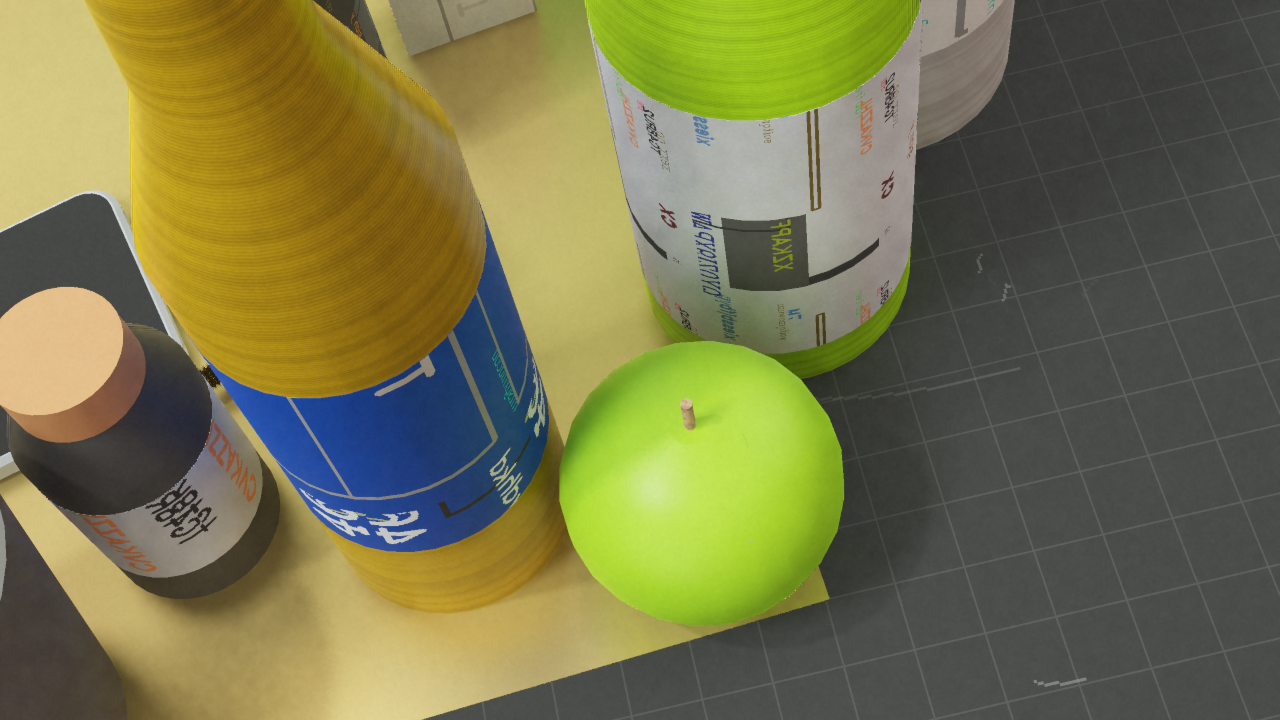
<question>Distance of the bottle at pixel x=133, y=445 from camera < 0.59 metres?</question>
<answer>yep</answer>
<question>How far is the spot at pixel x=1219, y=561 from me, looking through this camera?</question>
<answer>Maybe 0.403 metres.</answer>
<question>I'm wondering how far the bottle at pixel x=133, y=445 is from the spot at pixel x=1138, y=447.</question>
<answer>They're about 0.232 metres apart.</answer>
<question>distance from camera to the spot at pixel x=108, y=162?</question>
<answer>Approximately 0.493 metres.</answer>
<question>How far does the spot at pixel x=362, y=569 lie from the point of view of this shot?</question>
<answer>The camera is 0.406 metres from the spot at pixel x=362, y=569.</answer>
